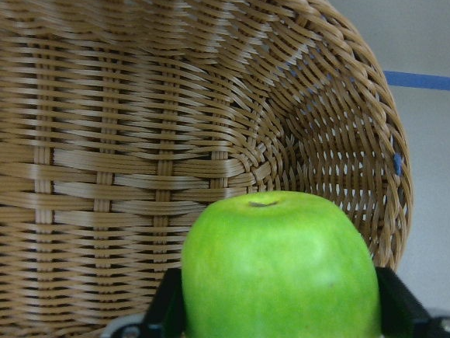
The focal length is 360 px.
the green apple vertical misalignment, end effector frame ... Up by 1.9 cm
